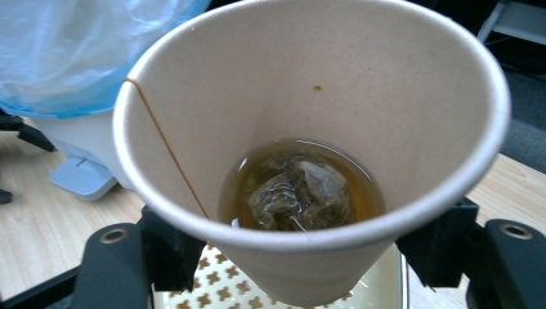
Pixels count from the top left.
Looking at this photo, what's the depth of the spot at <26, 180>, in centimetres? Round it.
approximately 34 cm
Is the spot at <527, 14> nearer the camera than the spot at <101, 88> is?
no
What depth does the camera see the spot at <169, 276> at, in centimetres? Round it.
approximately 7 cm
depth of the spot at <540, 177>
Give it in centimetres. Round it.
approximately 34 cm
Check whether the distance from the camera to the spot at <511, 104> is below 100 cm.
no
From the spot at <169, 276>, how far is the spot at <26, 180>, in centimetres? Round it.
approximately 38 cm
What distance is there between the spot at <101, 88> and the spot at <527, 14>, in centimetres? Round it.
approximately 196 cm
